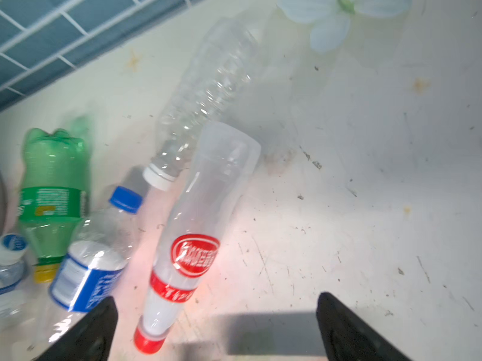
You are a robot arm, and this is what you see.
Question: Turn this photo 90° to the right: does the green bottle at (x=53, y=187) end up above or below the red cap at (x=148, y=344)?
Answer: above

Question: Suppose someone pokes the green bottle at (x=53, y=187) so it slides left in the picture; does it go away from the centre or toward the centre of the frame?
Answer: away from the centre

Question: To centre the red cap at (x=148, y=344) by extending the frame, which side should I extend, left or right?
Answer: left

